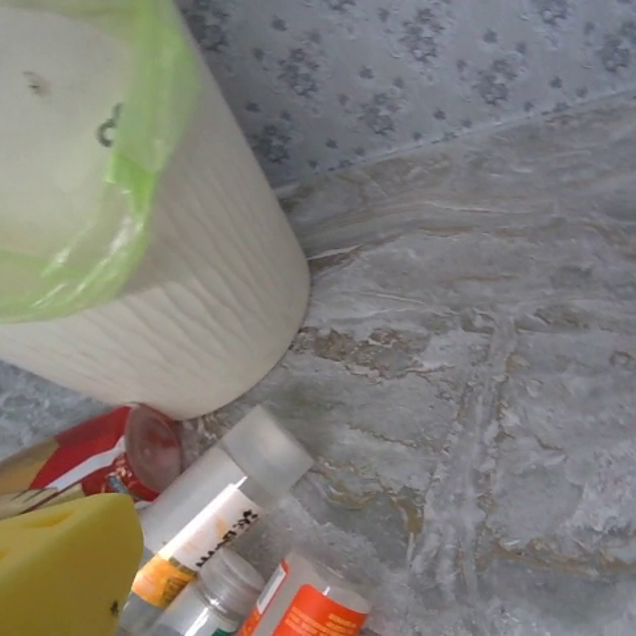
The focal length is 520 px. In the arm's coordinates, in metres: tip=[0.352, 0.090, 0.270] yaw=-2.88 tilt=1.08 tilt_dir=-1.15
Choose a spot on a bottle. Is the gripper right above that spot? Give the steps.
Bottle: pixel (223, 493)
Where the gripper would land: (517, 624)
Error right in the image ≈ -0.168 m
Error up in the image ≈ 0.074 m
Image right, in the arm's axes = (cos(yaw), sin(yaw)) = (cos(-2.88), sin(-2.88)) = (-0.966, -0.259)
Image up, in the arm's axes = (-sin(yaw), cos(yaw)) = (0.259, -0.966)
Move = error right × image right + error up × image up = -0.168 × (-0.966, -0.259) + 0.074 × (0.259, -0.966) = (0.181, -0.028) m
Goal = tip + move = (0.352, 0.090) + (0.181, -0.028) = (0.533, 0.062) m
Length of the move = √(0.181² + (-0.028)²) = 0.183 m
Lined up (within 0.02 m)? 0.183 ≥ 0.02, so no
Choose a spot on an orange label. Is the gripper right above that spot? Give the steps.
Orange label: pixel (162, 579)
Where the gripper would land: (517, 624)
Error right in the image ≈ -0.204 m
Error up in the image ≈ 0.027 m
Image right, in the arm's axes = (cos(yaw), sin(yaw)) = (cos(-2.88), sin(-2.88)) = (-0.966, -0.259)
Image up, in the arm's axes = (-sin(yaw), cos(yaw)) = (0.259, -0.966)
Move = error right × image right + error up × image up = -0.204 × (-0.966, -0.259) + 0.027 × (0.259, -0.966) = (0.204, 0.027) m
Goal = tip + move = (0.352, 0.090) + (0.204, 0.027) = (0.556, 0.117) m
Length of the move = √(0.204² + 0.027²) = 0.206 m
Lined up (within 0.02 m)? 0.206 ≥ 0.02, so no
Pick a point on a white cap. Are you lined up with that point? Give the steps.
White cap: pixel (270, 456)
Where the gripper would land: (517, 624)
Error right in the image ≈ -0.140 m
Error up in the image ≈ 0.096 m
Image right, in the arm's axes = (cos(yaw), sin(yaw)) = (cos(-2.88), sin(-2.88)) = (-0.966, -0.259)
Image up, in the arm's axes = (-sin(yaw), cos(yaw)) = (0.259, -0.966)
Move = error right × image right + error up × image up = -0.140 × (-0.966, -0.259) + 0.096 × (0.259, -0.966) = (0.160, -0.056) m
Goal = tip + move = (0.352, 0.090) + (0.160, -0.056) = (0.512, 0.034) m
Length of the move = √(0.160² + (-0.056)²) = 0.170 m
Lined up (within 0.02 m)? 0.170 ≥ 0.02, so no
